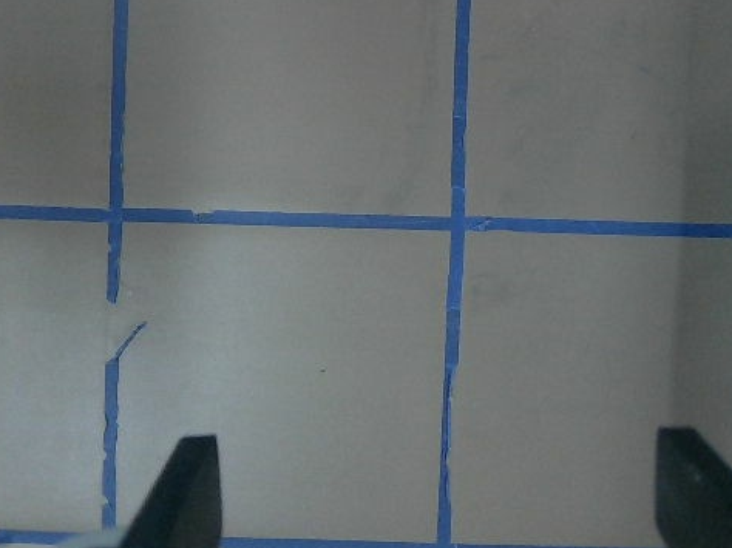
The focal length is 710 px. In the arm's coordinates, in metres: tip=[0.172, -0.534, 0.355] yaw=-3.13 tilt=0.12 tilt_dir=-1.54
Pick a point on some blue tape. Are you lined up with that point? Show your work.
Blue tape: pixel (110, 436)
Going straight down, the gripper lands at: (400, 281)
Offset right in the picture ≈ -0.212 m
Offset up in the picture ≈ -0.110 m
Picture right, in the arm's axes = (cos(yaw), sin(yaw)) = (cos(-3.13), sin(-3.13)) = (-1.000, -0.012)
Picture up, in the arm's axes = (-sin(yaw), cos(yaw)) = (0.012, -1.000)
Move = offset right × picture right + offset up × picture up = -0.212 × (-1.000, -0.012) + (-0.110) × (0.012, -1.000) = (0.211, 0.113) m
Goal = tip + move = (0.172, -0.534) + (0.211, 0.113) = (0.383, -0.421) m
Distance to move = √(0.211² + 0.113²) = 0.239 m
Lined up (within 0.02 m)? 0.239 ≥ 0.02, so no
